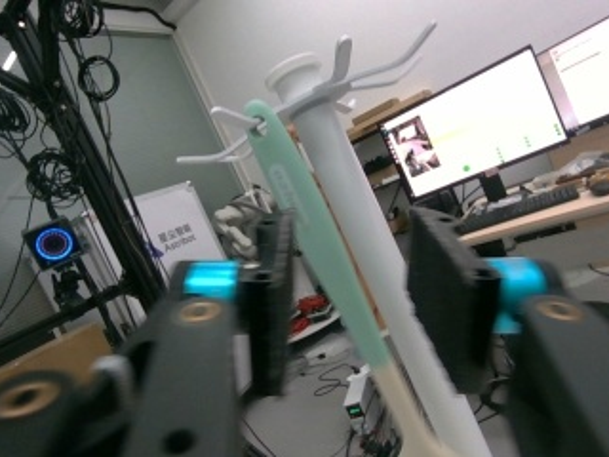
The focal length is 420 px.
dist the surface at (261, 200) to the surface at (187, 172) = 2.5 feet
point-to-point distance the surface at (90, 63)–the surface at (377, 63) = 6.9 feet
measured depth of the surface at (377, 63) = 9.6 feet
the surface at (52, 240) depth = 4.0 feet
